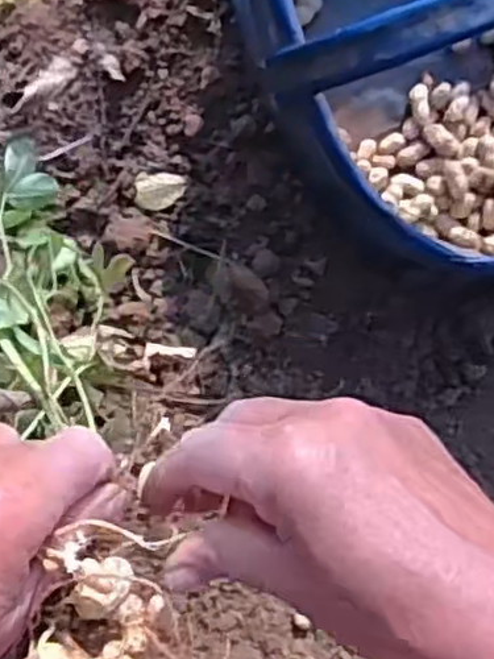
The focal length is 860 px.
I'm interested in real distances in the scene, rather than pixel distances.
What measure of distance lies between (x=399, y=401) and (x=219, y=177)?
22.5 cm

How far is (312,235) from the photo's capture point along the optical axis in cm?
65.0

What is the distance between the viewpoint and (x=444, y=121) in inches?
25.21

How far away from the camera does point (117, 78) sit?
631mm

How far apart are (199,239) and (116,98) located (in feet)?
0.397

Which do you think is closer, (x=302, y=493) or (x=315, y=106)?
(x=302, y=493)

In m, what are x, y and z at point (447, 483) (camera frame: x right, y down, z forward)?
(0.061, 0.047, 0.262)

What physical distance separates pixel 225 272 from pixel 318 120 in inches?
6.77

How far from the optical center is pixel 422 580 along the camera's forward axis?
236 millimetres

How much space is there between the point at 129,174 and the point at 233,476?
1.411 feet

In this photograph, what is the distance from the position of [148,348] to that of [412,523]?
22.0 centimetres

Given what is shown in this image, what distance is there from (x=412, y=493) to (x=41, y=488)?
11.2 centimetres

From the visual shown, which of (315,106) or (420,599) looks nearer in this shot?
(420,599)

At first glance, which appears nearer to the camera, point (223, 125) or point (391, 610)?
point (391, 610)

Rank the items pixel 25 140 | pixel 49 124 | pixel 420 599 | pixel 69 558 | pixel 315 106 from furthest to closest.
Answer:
pixel 49 124, pixel 315 106, pixel 25 140, pixel 69 558, pixel 420 599

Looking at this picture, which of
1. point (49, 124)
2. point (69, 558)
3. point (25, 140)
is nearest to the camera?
point (69, 558)

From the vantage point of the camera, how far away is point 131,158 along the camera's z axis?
650 mm

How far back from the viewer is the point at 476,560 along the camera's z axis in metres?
0.242

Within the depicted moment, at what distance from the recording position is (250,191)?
0.654 meters

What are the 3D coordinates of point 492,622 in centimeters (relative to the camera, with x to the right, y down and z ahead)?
(6.5, 7.8, 23.1)

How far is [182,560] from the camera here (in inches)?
11.42

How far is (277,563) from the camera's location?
0.870 feet

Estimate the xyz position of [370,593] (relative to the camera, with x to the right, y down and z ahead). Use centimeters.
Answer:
(3.4, 7.3, 24.0)
